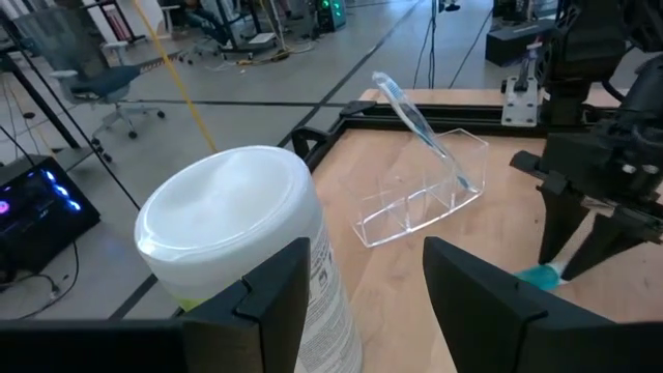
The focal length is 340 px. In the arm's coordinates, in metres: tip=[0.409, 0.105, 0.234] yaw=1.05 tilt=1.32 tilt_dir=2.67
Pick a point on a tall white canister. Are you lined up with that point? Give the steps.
Tall white canister: at (243, 233)
Going straight down, the gripper lands: below the image
Gap right in the image ≈ -0.061 m
Gap up in the image ≈ 0.044 m
Image right, in the arm's axes = (cos(yaw), sin(yaw)) = (cos(1.05), sin(1.05)) = (0.498, 0.867)
Image up, in the arm's axes = (-sin(yaw), cos(yaw)) = (-0.867, 0.498)
Move = gap right * image right + gap up * image up = -0.061 * (0.498, 0.867) + 0.044 * (-0.867, 0.498) = (-0.069, -0.031) m
New position = tip + move = (0.409, 0.105) + (-0.069, -0.031) = (0.340, 0.074) m
Length of the move = sqrt((-0.069)^2 + (-0.031)^2) = 0.076 m
Lined up (within 0.02 m)? 0.076 >= 0.02, so no
